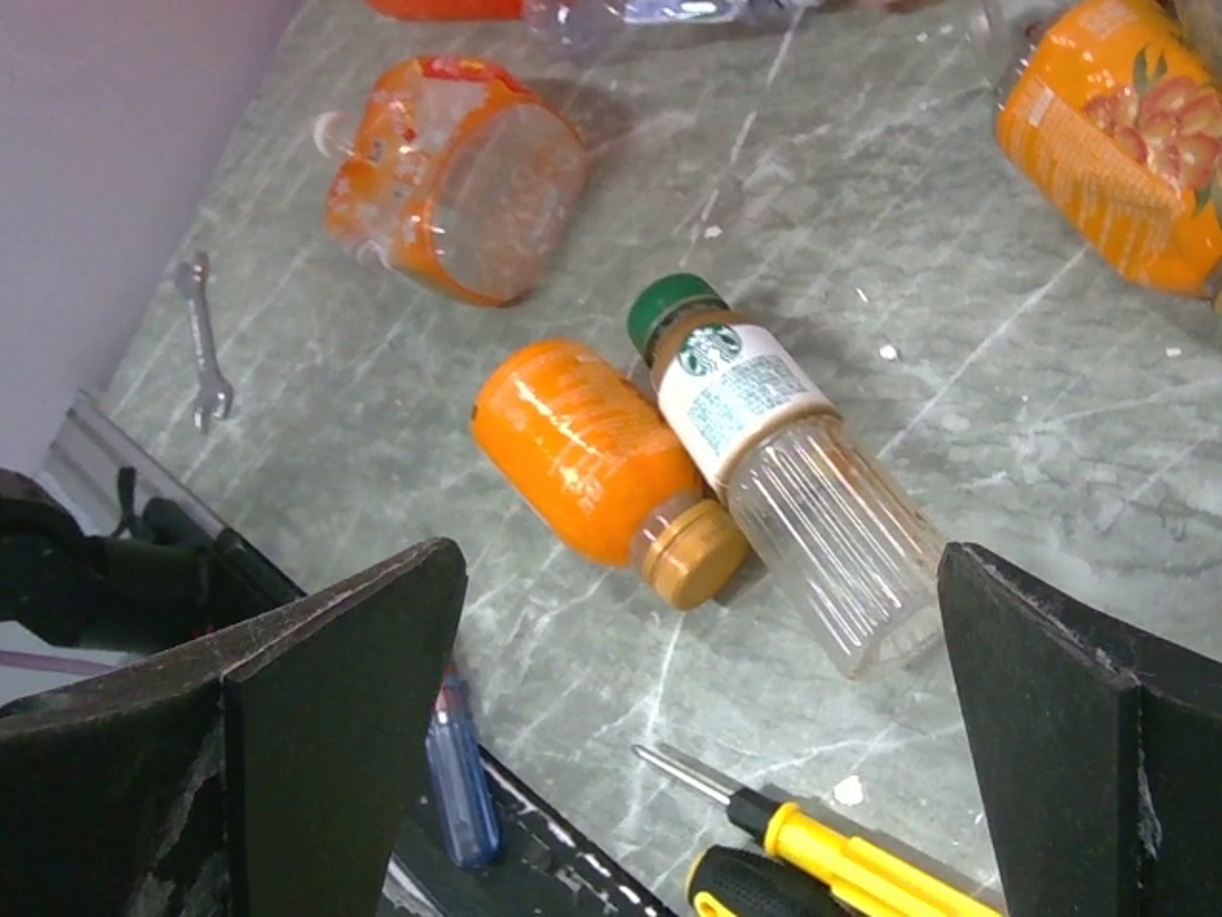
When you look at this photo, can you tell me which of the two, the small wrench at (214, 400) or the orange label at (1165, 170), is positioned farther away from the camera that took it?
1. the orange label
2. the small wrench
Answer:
2
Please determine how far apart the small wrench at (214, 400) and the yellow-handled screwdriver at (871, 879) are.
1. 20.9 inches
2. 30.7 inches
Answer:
1
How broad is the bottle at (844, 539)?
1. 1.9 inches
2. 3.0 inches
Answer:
1
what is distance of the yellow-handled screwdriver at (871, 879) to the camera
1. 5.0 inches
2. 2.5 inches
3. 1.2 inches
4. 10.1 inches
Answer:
4
